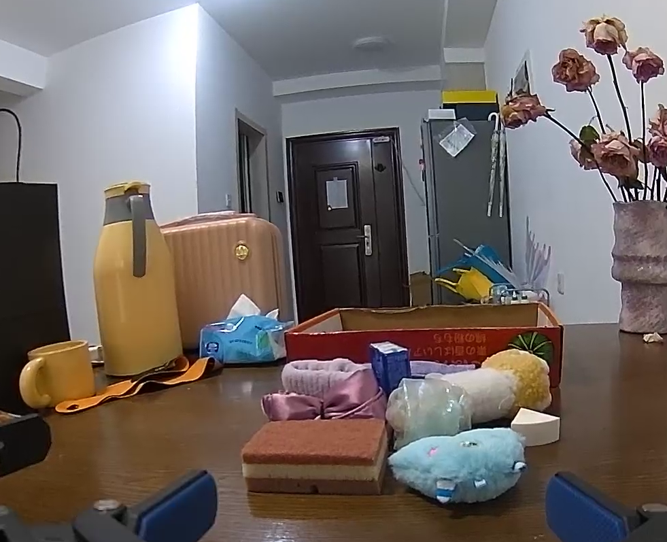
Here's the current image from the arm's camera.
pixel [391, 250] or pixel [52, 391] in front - Pixel [52, 391]
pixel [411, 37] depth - 13.0 feet
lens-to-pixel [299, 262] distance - 17.5 feet
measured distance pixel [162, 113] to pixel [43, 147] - 3.5 feet
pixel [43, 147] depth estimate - 10.8 feet
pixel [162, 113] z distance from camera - 10.3 feet
